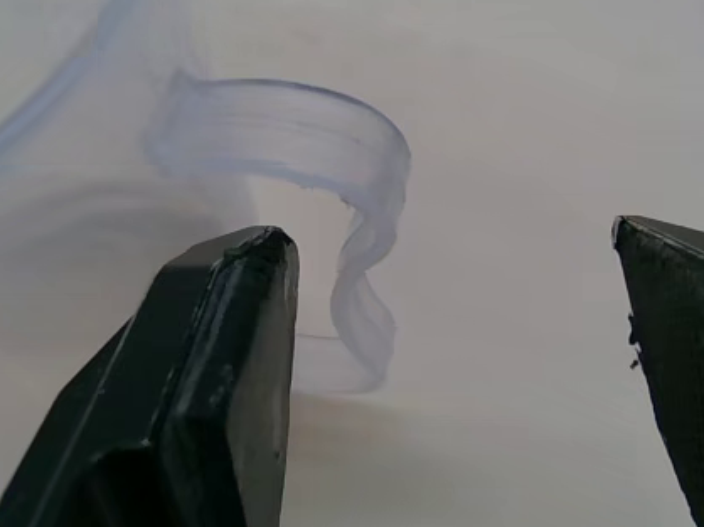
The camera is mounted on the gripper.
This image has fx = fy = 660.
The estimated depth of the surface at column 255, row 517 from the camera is 7 cm.
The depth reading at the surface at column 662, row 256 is 8 cm.
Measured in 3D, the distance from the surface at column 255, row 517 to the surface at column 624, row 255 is 6 cm.
